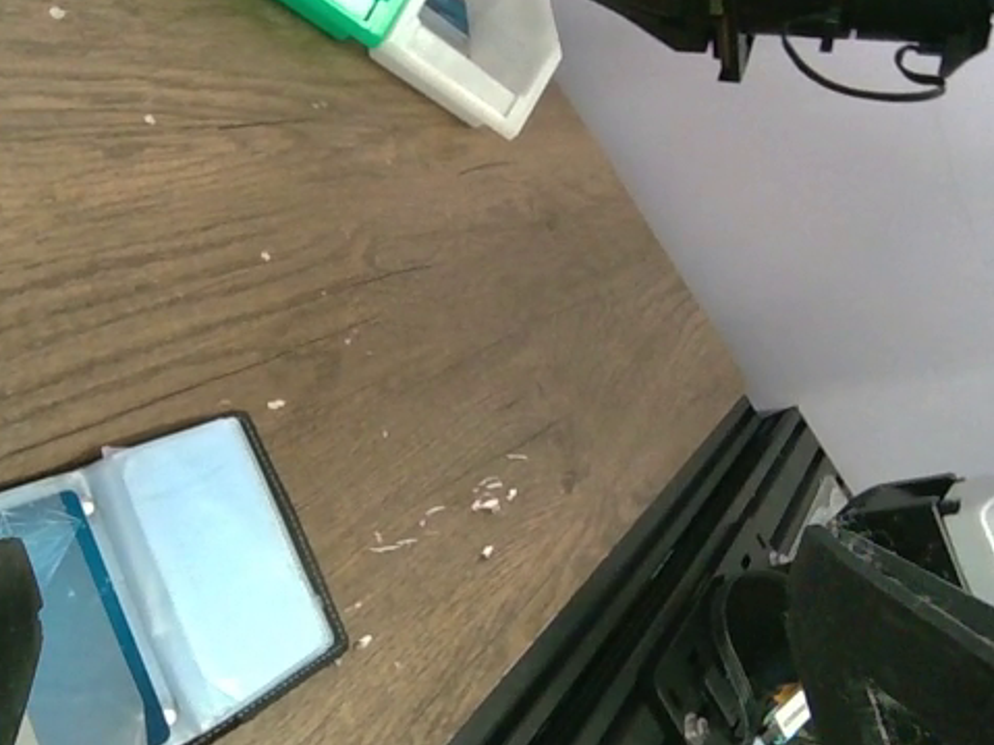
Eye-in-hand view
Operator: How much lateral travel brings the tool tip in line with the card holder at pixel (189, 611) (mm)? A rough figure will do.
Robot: 75 millimetres to the left.
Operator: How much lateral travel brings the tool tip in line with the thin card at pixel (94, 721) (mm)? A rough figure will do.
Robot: 94 millimetres to the left.
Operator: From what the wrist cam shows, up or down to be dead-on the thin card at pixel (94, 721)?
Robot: Down.
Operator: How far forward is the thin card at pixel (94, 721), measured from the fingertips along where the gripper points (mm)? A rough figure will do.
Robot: Approximately 92 millimetres.
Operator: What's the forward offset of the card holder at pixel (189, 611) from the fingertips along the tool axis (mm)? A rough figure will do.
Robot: Approximately 131 millimetres.
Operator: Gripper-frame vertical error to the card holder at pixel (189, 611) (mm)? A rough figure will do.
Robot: 144 millimetres down.
